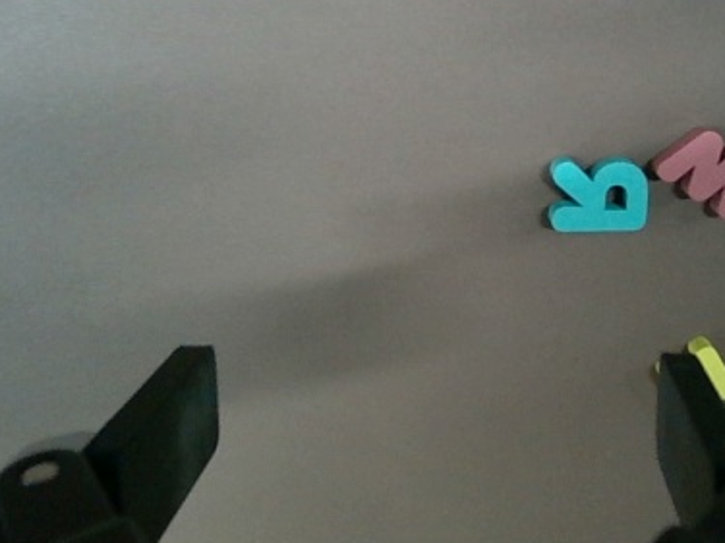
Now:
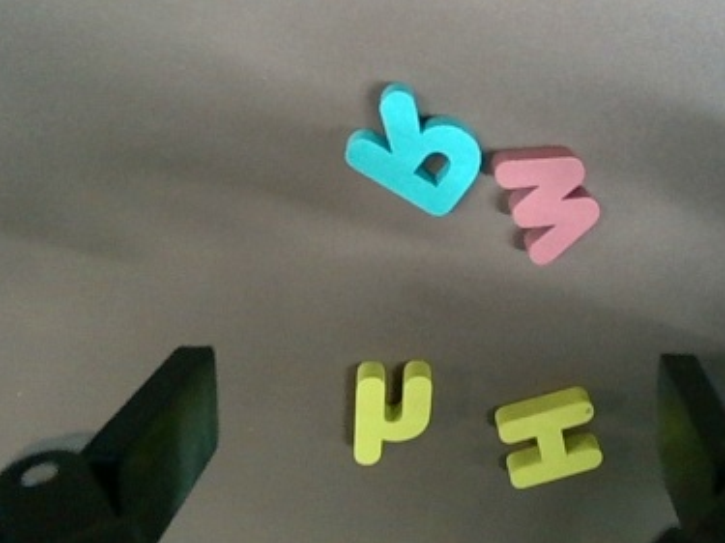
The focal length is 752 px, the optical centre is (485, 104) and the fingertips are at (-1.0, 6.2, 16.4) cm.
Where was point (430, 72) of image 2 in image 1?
[571, 137]
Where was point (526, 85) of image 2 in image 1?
[641, 104]
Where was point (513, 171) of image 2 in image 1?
[671, 166]
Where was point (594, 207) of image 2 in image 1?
out of view
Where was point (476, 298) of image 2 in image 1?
[706, 269]
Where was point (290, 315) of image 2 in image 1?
[586, 356]
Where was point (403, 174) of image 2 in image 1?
[599, 215]
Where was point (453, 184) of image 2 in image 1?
[636, 201]
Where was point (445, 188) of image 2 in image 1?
[633, 206]
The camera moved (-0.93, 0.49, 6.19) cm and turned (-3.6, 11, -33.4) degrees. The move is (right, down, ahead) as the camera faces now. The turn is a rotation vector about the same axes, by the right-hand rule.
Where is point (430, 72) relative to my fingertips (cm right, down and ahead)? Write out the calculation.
Match in image 1: (571, 137)
Lens distortion: small
Without the rotation = (571, 137) rotated by (3.6, -11, 33.4) degrees = (415, 93)
Disparity in y = 93 - 72 = 21 px
Pixels from centre = 93 - 104 = -11 px
Depth = (focal length * move down - pixels from centre * move ahead) / disparity = (752 * 0.49 - (-11) * 6.19) / 21 = (368.48 - (-68.09)) / 21 = 436.57 / 21 = 20.8 cm
Right of the camera = (x - centre x) * depth / focal length = (430 - 485) * 20.8 / 752 = -1.5 cm
Down from the camera = (y - centre y) * depth / focal length = (72 - 104) * 20.8 / 752 = -0.9 cm
From the fingertips = (right, down, depth) - fingertips = (-1.5, -0.9, 20.8) - (-1.0, 6.2, 16.4) = (-0.5, -7.1, 4.4) cm
Between the fingers? no
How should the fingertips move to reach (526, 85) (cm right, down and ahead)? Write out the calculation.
Match in image 1: (641, 104)
Lens distortion: small
Without the rotation = (641, 104) rotated by (3.6, -11, 33.4) degrees = (490, 103)
Disparity in x = 490 - 526 = -36 px
Pixels from centre = 490 - 485 = 5 px
Depth = (focal length * move right - pixels from centre * move ahead) / disparity = (752 * (-0.93) - 5 * 6.19) / (-36) = (-699.36 - 30.95) / (-36) = -730.31 / (-36) = 20.3 cm
Right of the camera = (x - centre x) * depth / focal length = (526 - 485) * 20.3 / 752 = 1.1 cm
Down from the camera = (y - centre y) * depth / focal length = (85 - 104) * 20.3 / 752 = -0.5 cm
From the fingertips = (right, down, depth) - fingertips = (1.1, -0.5, 20.3) - (-1.0, 6.2, 16.4) = (2.1, -6.7, 3.9) cm
Between the fingers? no
